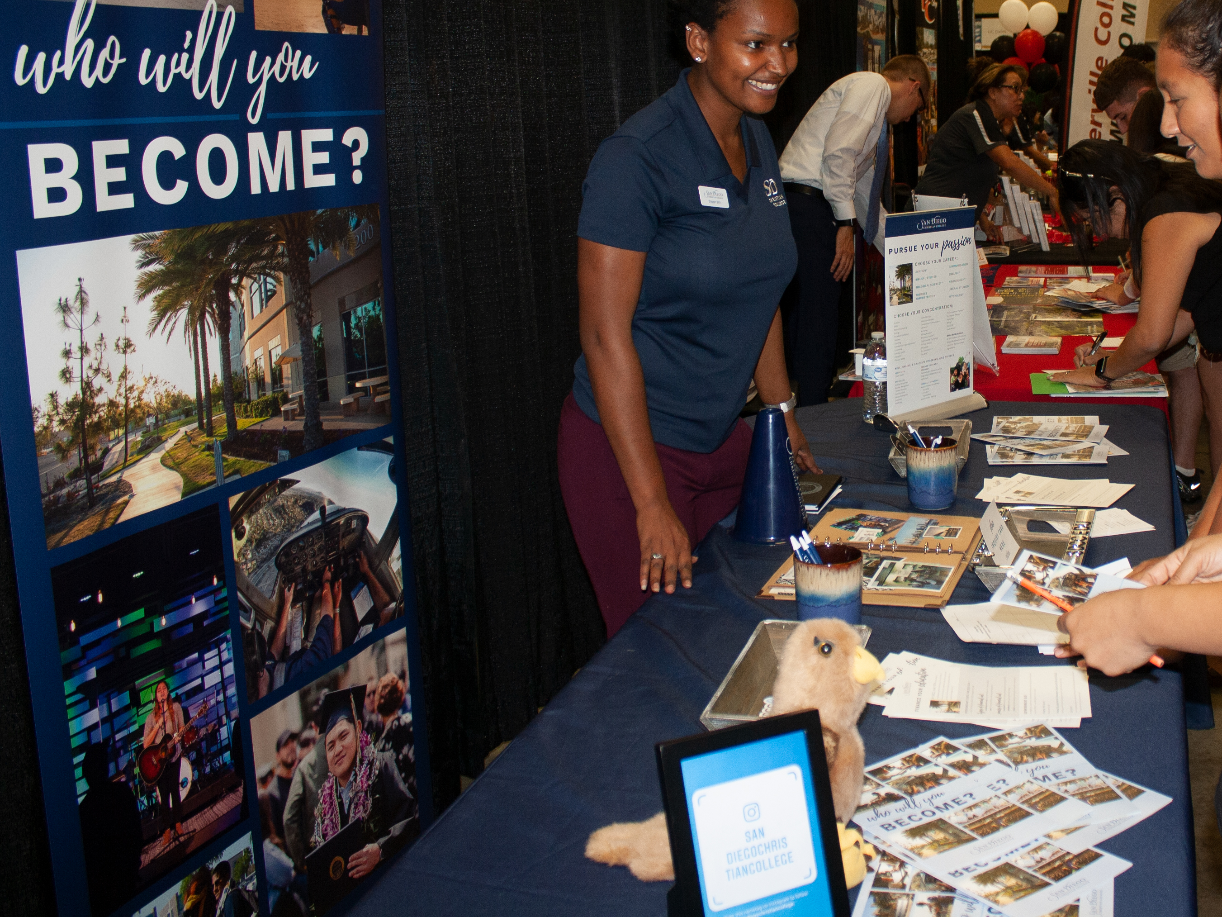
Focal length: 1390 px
Q: Roughly how much farther back than the spot at pixel (85, 366) is the spiral-bound notebook at pixel (894, 556)?
A: 1.1 feet
Q: How far is the spiral-bound notebook at pixel (894, 556) located from the spot at pixel (332, 693)?
A: 3.1 feet
Q: camera to the spot at pixel (344, 1) distance pls
A: 7.2 feet
Q: Guess how far the spot at pixel (612, 247) is from the lens.
A: 7.0 feet
